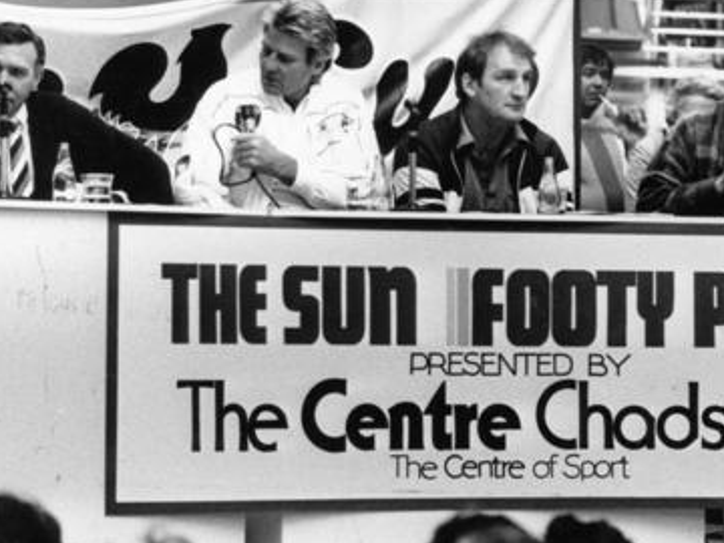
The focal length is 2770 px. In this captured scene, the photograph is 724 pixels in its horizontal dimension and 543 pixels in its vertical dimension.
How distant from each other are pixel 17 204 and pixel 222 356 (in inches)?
34.5

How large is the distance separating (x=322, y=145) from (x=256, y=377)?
140cm

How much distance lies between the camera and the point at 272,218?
9335 millimetres

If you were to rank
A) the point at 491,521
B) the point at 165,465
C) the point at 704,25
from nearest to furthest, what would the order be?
the point at 491,521, the point at 165,465, the point at 704,25

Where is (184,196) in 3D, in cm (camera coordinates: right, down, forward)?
(-64, -27, 1001)

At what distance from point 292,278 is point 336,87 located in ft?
5.06

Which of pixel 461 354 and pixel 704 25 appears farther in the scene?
pixel 704 25

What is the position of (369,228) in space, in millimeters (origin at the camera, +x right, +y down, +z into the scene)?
(24, -147, 9405)

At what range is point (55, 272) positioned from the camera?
9.01m

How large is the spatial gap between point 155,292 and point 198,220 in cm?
28

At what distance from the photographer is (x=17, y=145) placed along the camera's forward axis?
36.8 ft

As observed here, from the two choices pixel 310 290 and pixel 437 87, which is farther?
pixel 437 87

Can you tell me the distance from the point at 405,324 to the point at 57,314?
47.5 inches

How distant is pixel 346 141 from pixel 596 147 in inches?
119

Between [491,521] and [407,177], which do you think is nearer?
[491,521]

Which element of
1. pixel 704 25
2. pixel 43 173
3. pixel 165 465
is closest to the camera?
pixel 165 465

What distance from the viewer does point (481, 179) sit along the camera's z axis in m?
10.3

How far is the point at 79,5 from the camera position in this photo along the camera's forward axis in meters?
12.5

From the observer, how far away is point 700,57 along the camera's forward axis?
49.1 feet

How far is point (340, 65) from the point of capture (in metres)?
12.7

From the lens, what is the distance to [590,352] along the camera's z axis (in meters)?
9.56

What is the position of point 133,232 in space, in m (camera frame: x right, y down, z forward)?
(-0.75, -0.13, 9.14)

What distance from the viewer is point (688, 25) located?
15.0 m
